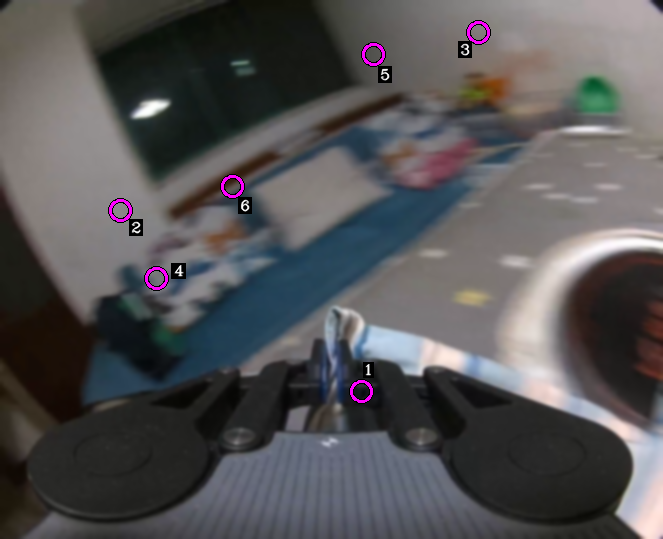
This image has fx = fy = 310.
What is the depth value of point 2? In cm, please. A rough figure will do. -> 143 centimetres
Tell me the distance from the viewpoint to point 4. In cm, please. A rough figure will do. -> 134 centimetres
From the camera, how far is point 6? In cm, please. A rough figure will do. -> 174 centimetres
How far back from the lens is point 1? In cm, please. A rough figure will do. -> 9 centimetres
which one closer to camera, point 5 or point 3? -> Point 3
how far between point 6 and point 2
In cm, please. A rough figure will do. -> 69 centimetres
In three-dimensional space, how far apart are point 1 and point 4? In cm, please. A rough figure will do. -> 152 centimetres
